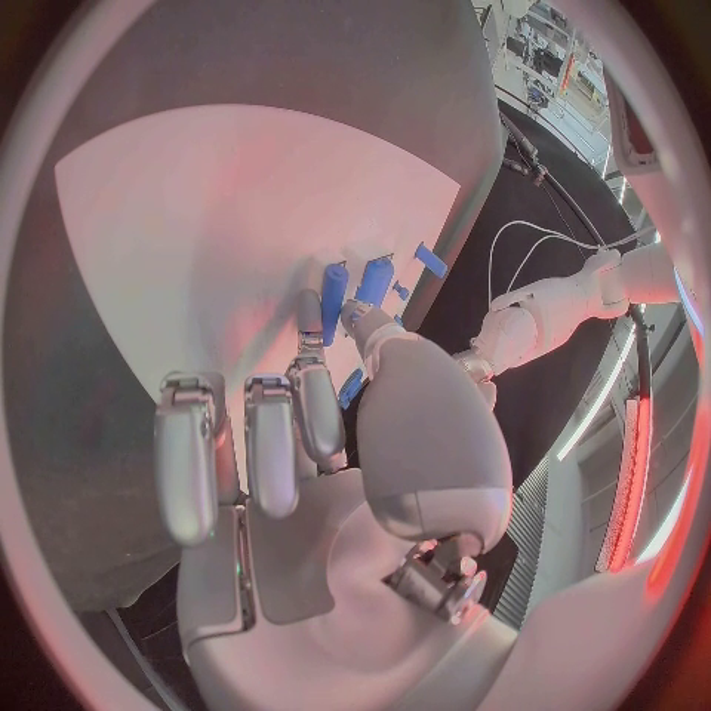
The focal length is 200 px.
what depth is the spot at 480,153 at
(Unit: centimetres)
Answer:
It's about 23.7 centimetres away.
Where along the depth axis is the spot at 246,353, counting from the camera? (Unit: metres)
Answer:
I'd say 0.124 metres.
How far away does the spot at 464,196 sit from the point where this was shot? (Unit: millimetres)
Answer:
I'd say 295 millimetres.
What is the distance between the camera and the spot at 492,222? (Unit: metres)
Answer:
0.511 metres from the camera.
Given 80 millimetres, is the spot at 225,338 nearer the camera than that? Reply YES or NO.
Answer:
NO
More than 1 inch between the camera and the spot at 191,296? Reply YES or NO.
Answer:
YES
